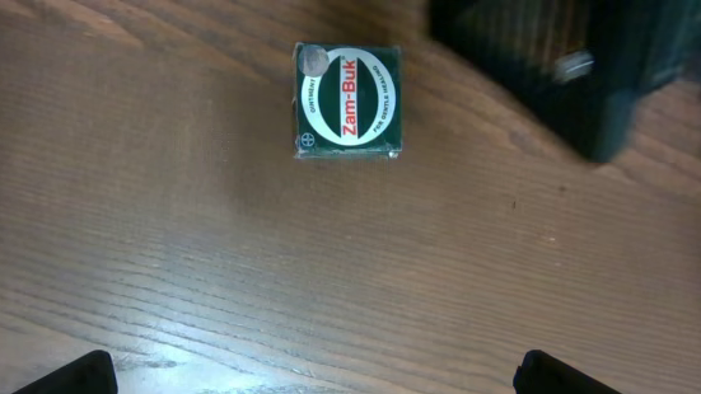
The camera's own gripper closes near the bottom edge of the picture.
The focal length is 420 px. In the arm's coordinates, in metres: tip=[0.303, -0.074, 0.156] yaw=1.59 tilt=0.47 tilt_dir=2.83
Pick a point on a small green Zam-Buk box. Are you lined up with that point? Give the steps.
Small green Zam-Buk box: at (349, 75)
Where the gripper would land: (268, 280)
Offset right in the picture ≈ 0.044 m
Offset up in the picture ≈ 0.122 m
Picture right, in the arm's axes = (cos(yaw), sin(yaw)) = (cos(1.59), sin(1.59)) = (-0.019, 1.000)
Picture up, in the arm's axes = (-sin(yaw), cos(yaw)) = (-1.000, -0.019)
Move = offset right · picture right + offset up · picture up = 0.044 · (-0.019, 1.000) + 0.122 · (-1.000, -0.019) = (-0.123, 0.042) m
New position = tip + move = (0.303, -0.074) + (-0.123, 0.042) = (0.180, -0.032) m
Distance to move = √((-0.123)² + 0.042²) = 0.130 m
Lined up (within 0.02 m)? 0.130 ≥ 0.02, so no
